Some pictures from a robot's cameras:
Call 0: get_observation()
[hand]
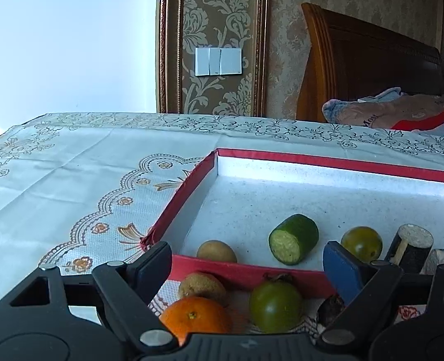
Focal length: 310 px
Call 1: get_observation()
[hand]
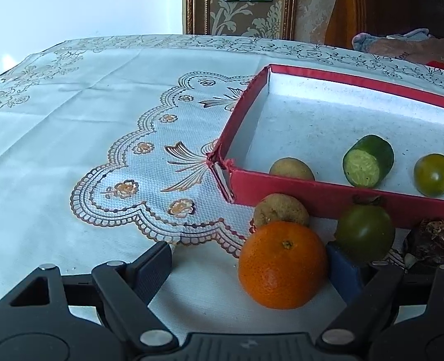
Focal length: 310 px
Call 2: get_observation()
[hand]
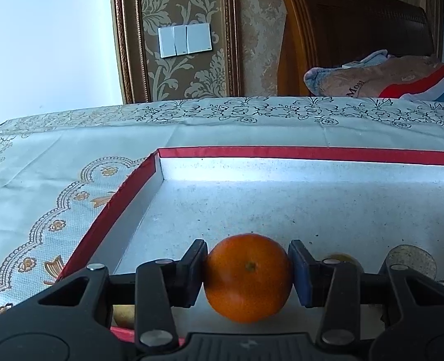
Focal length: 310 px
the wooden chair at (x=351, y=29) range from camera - 1229 millimetres
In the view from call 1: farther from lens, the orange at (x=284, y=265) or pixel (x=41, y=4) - Pixel (x=41, y=4)
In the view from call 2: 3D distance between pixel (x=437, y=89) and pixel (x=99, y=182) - 1456 millimetres
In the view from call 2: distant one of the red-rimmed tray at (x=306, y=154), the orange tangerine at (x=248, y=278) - The red-rimmed tray
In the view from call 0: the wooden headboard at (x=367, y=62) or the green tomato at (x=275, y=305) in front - The green tomato
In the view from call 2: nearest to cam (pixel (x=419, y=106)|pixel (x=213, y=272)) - Pixel (x=213, y=272)
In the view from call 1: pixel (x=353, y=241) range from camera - 150 millimetres
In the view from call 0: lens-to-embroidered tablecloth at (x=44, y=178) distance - 369 millimetres
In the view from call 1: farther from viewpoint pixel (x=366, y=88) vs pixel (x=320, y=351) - Pixel (x=366, y=88)
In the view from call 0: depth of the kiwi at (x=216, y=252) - 217 millimetres
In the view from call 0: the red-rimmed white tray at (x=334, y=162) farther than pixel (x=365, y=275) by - 249 millimetres
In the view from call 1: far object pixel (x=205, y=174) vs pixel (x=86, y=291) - Pixel (x=205, y=174)
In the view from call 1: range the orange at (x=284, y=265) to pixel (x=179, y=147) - 154 millimetres
